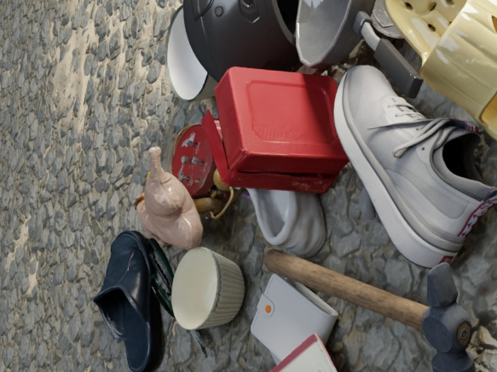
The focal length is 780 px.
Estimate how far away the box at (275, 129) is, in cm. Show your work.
Opposite edges: (203, 129), (336, 129)
True size ≈ 16.2 cm
Size in pixels = 336 - 203 = 133 px
Distance = focal length * true size / size in pixels = 780 * 16.2 / 133 = 95.0 cm
